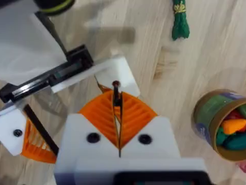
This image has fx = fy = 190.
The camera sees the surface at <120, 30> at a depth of 38cm.
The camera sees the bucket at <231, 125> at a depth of 39cm.
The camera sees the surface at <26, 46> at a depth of 13cm.
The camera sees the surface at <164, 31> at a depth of 40cm.
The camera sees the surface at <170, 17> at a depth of 39cm.
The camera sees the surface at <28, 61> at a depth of 15cm.
